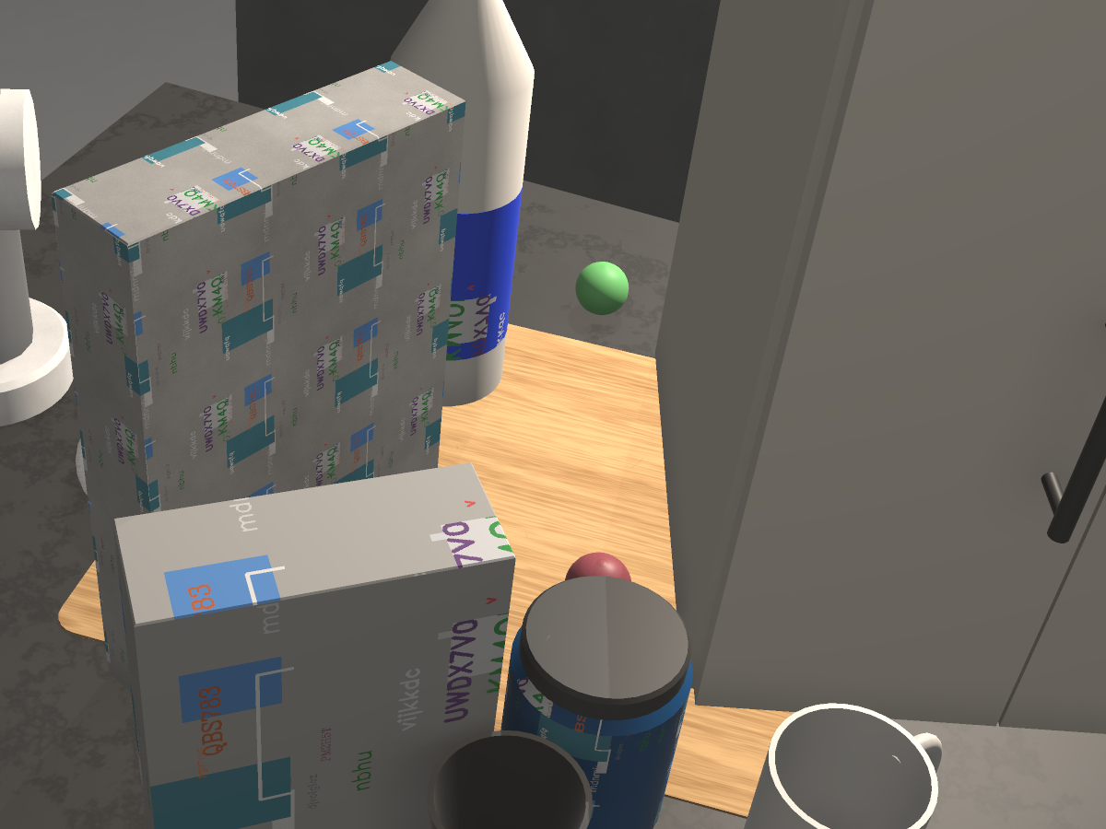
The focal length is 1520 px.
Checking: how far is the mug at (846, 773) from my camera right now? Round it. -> That's 76 centimeters.
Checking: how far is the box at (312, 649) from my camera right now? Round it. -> That's 64 centimeters.
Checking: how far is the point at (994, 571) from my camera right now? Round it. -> That's 79 centimeters.
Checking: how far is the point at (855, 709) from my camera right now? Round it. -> That's 73 centimeters.
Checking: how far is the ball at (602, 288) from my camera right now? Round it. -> That's 112 centimeters.
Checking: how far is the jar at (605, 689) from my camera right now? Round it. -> That's 70 centimeters.
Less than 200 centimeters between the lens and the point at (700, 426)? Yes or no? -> yes
